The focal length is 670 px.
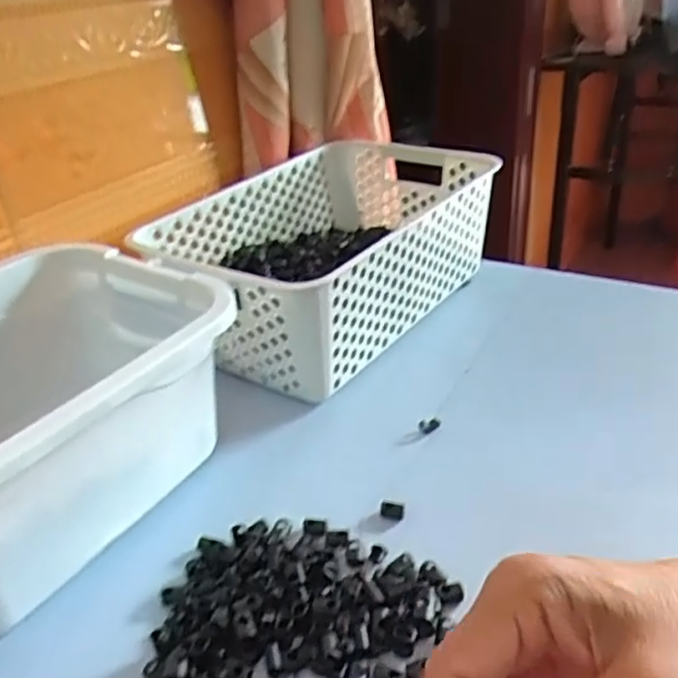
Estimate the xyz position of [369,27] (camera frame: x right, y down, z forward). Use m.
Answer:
(0.029, -0.294, 0.629)

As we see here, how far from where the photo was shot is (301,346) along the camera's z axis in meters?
0.480

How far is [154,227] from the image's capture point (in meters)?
0.561

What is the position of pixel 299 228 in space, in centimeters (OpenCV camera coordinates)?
(-4.1, -11.5, 69.3)

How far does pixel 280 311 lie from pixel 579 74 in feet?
3.935

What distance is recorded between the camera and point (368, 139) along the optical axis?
0.713 m

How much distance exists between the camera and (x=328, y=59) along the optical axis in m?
0.650

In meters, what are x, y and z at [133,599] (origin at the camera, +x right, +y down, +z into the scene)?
(-0.115, 0.146, 0.372)

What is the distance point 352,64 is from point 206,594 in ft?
1.675

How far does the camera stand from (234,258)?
61.7cm

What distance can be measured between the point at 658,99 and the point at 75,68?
5.674ft

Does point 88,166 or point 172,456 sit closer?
point 172,456

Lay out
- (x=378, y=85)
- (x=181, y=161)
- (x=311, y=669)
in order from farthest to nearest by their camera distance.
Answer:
(x=378, y=85)
(x=181, y=161)
(x=311, y=669)

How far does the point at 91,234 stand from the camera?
1.746ft

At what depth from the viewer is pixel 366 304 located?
51.1cm

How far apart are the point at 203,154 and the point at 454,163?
23.9 centimetres

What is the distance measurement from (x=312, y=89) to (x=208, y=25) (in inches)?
4.62

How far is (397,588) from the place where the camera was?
14.13 inches

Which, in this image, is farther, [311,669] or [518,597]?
[311,669]

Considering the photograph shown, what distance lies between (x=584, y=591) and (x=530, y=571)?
1.8 cm

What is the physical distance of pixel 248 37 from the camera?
23.80 inches

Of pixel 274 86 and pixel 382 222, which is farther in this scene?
pixel 382 222

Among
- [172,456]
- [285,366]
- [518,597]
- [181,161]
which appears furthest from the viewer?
[181,161]
